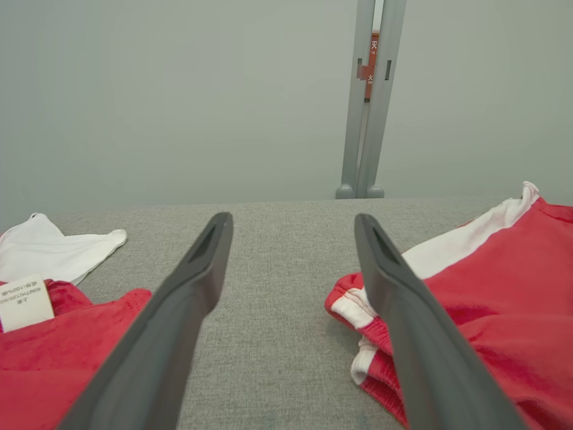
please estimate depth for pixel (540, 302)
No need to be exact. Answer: 8 inches
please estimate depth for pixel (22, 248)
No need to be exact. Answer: 10 inches
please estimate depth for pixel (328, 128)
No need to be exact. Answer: 24 inches
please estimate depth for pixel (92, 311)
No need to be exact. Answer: 8 inches
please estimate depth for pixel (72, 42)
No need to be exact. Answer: 20 inches
